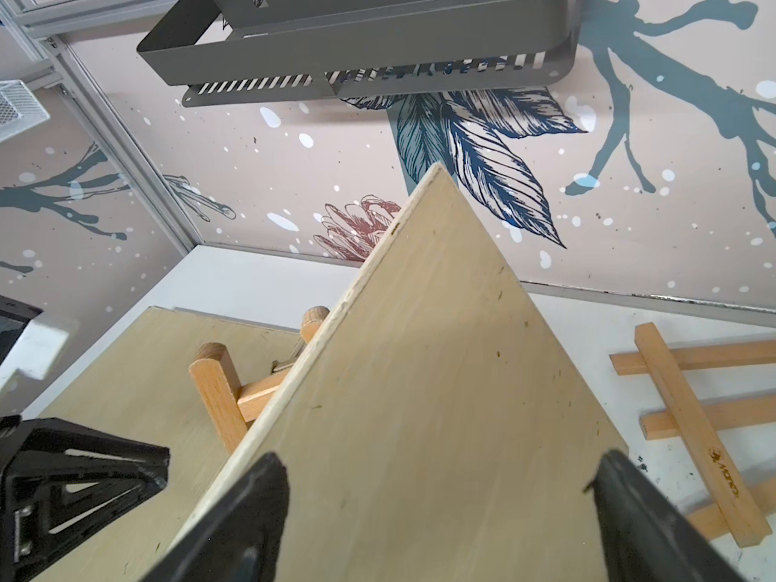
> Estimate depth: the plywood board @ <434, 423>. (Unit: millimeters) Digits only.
194
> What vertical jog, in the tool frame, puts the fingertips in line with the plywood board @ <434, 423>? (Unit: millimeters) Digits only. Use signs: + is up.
-72
